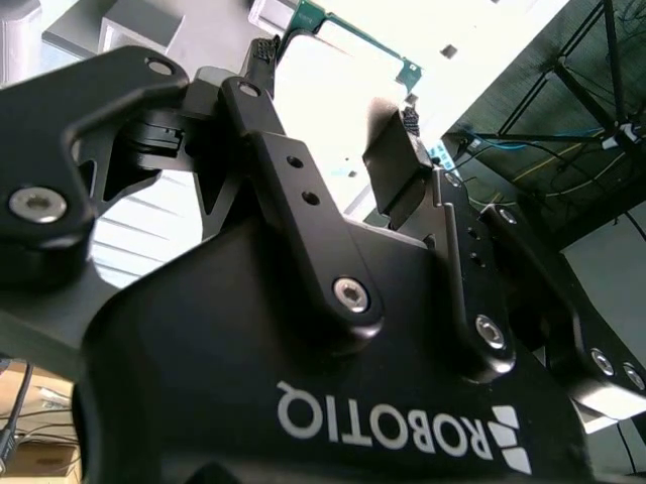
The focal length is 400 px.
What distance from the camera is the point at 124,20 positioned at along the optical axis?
0.224 meters

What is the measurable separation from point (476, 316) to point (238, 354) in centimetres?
4.9

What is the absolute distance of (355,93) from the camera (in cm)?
15.4

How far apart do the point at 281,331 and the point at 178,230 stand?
1.117ft

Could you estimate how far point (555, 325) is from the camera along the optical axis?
0.337 feet

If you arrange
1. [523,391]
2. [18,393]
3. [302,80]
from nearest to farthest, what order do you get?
[523,391] < [302,80] < [18,393]

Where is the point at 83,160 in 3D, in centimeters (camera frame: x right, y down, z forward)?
(-4.9, -1.6, 8.2)

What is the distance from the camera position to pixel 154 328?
61 mm

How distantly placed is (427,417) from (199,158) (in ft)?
0.292

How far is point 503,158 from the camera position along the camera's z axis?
59.66 inches

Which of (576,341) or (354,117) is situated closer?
(576,341)

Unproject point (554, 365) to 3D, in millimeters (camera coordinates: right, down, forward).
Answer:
(57, 30, 96)

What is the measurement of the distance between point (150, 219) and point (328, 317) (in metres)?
0.348

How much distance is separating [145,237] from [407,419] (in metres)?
0.376

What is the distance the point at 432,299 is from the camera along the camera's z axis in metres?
0.091

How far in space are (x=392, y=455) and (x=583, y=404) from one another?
0.060 metres

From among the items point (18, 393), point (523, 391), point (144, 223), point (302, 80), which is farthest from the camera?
point (18, 393)

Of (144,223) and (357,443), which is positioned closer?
(357,443)

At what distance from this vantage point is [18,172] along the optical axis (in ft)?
0.205

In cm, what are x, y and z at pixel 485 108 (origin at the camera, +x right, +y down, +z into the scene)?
(56.9, -45.8, 137.6)

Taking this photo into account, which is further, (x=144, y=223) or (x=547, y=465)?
(x=144, y=223)

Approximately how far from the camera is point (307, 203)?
8.5cm

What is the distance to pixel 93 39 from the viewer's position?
0.841 feet
